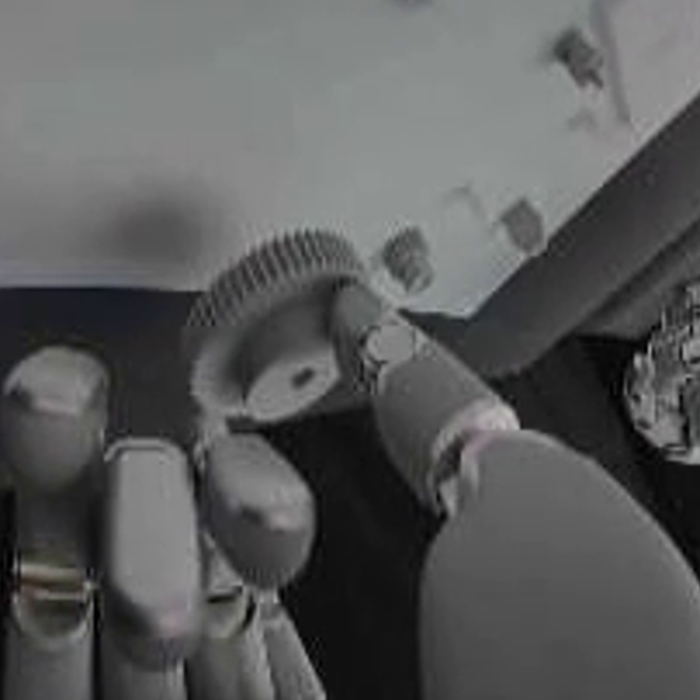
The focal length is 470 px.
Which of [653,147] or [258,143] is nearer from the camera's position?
[258,143]

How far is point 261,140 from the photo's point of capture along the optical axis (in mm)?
137

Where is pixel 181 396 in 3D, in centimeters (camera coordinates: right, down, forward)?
(-8.9, 1.8, 23.7)

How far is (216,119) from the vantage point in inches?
4.82

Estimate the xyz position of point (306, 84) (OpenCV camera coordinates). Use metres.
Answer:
(-0.012, -0.062, 0.130)

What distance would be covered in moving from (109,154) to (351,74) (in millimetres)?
71

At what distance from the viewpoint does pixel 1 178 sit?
3.71 inches

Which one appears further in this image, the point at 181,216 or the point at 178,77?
the point at 181,216

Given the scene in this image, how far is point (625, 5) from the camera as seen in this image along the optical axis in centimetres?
15.1

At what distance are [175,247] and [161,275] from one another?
0.011 meters

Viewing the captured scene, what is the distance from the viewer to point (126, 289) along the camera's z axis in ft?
0.521

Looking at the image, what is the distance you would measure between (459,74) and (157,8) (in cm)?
10.5

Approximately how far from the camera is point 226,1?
0.098 meters

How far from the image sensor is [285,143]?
0.143 m

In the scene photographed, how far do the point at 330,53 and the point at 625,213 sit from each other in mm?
388

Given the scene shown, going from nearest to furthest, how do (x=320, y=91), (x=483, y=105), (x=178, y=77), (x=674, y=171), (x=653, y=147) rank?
1. (x=178, y=77)
2. (x=320, y=91)
3. (x=483, y=105)
4. (x=653, y=147)
5. (x=674, y=171)

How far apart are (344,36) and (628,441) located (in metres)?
2.550

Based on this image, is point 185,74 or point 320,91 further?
point 320,91

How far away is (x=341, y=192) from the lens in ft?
0.578

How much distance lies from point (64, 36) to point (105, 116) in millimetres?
21

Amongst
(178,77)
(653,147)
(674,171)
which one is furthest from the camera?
(674,171)

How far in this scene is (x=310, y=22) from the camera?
11.4 centimetres

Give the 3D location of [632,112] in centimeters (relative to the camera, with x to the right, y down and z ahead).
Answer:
(15.6, -11.3, 22.8)
